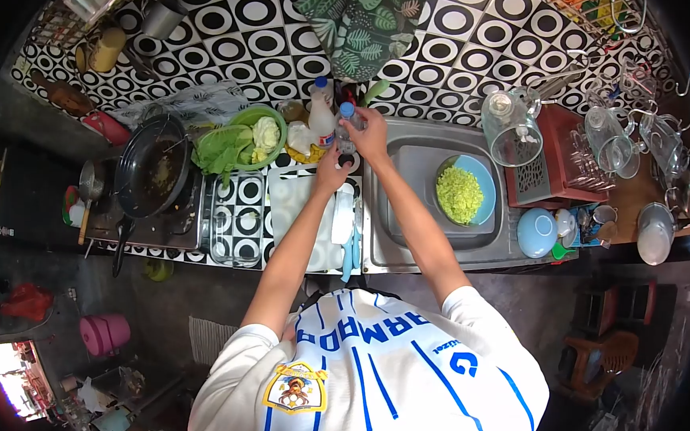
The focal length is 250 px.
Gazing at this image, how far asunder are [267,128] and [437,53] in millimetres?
520

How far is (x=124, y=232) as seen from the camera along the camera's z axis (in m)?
0.474

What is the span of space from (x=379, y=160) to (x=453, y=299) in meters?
0.311

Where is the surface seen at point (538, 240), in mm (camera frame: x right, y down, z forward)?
(703, 88, 681)

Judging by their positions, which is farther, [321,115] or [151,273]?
[151,273]

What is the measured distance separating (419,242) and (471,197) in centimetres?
32.9

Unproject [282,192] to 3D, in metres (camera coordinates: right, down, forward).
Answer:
(-0.195, -0.072, 0.743)

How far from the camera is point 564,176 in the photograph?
0.482m

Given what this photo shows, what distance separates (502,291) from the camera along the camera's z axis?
1.555 m

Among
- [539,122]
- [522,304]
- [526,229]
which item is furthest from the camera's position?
[522,304]

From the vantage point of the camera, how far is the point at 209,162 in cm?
57.5

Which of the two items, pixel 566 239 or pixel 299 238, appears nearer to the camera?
pixel 299 238

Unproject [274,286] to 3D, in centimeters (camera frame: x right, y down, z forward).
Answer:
(-11.5, 11.7, 38.1)

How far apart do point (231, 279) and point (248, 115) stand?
4.171 ft

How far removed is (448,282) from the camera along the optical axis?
14.42 inches

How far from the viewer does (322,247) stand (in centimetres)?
72.4

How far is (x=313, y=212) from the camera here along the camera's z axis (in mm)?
522

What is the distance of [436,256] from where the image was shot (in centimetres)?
41.1

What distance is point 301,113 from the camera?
69.8 cm

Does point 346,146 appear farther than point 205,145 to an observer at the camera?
Yes

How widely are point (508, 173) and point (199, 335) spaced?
2.041m

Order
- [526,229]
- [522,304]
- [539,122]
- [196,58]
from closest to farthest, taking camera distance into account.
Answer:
[196,58] → [539,122] → [526,229] → [522,304]

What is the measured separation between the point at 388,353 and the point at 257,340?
17.3 centimetres
